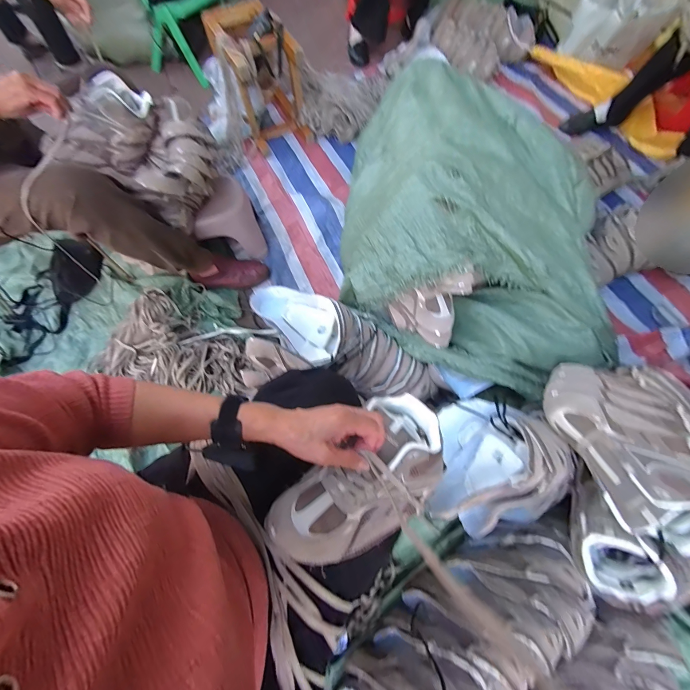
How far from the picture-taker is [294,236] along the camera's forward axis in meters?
1.146

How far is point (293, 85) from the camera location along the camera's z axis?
1.258 meters

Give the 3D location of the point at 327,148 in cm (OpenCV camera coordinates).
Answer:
(-6.8, -78.7, 131.5)

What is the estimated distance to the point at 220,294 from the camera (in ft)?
3.364

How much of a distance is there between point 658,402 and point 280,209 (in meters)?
1.135

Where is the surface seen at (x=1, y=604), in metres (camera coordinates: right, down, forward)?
(-0.159, 0.120, 0.152)

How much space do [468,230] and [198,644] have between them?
0.727m

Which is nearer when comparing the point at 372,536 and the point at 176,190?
the point at 372,536

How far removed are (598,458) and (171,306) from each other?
1030 mm

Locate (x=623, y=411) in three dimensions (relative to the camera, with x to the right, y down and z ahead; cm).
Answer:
(44.0, 10.6, 51.8)

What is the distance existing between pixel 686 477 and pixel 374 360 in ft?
1.720

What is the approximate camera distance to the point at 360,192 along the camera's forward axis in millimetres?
917

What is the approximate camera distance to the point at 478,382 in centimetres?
79.0

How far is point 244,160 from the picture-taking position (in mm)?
1298

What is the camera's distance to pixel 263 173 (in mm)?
1290

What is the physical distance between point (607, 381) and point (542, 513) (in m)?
0.290

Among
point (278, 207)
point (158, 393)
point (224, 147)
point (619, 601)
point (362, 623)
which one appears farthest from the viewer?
point (224, 147)

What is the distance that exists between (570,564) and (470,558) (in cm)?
17.3

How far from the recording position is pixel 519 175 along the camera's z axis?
71.1 centimetres

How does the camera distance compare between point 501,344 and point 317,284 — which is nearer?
point 501,344

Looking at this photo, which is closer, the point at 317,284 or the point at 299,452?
the point at 299,452

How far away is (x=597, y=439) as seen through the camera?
1.721 ft

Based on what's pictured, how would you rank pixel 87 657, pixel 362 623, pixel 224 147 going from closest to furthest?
pixel 87 657
pixel 362 623
pixel 224 147
